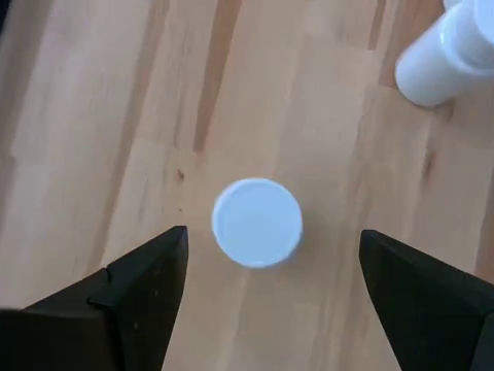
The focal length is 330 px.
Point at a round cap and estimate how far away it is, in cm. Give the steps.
Pixel: (257, 212)
Edges: (212, 223), (302, 223)
Apparent size = 302 - 212 = 90 px
Physical size ≈ 3.5 cm
Depth = focal length * physical size / apparent size = 330 * 3.5 / 90 = 12.8 cm
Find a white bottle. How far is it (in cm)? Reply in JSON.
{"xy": [488, 31], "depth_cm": 14.0}
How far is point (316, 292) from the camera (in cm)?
19.8
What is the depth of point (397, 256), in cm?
8.5
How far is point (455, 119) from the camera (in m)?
0.207
